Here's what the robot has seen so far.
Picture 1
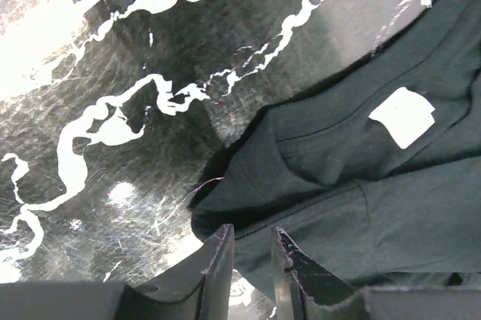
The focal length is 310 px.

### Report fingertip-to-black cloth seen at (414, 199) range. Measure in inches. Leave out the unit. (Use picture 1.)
5.0

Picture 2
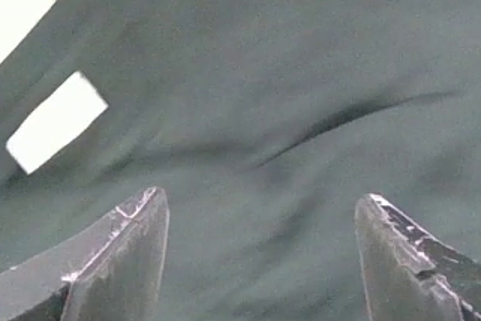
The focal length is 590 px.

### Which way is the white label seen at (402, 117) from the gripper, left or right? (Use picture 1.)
right

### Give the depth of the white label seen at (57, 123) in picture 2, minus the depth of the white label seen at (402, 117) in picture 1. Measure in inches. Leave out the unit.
4.1

